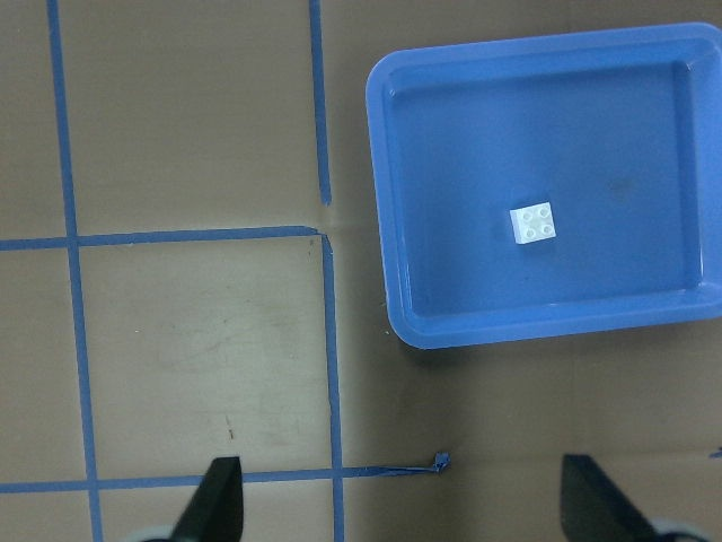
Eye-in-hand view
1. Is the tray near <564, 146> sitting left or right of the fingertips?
right
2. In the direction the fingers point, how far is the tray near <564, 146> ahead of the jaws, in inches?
about 14.0 inches
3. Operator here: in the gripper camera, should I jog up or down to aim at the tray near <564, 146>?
up
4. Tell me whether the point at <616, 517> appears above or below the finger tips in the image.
below
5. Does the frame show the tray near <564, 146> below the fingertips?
no
